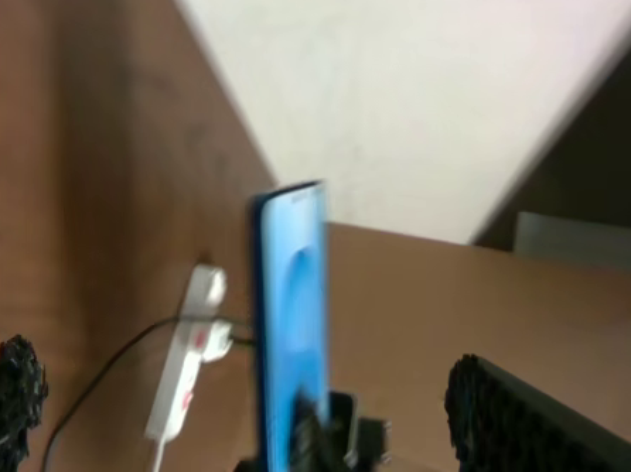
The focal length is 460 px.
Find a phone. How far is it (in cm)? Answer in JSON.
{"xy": [290, 209], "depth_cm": 19.0}
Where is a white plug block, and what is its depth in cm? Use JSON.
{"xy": [205, 294], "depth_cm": 56.2}
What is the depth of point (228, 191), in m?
0.634
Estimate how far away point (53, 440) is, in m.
0.372
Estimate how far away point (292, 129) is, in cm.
63.0
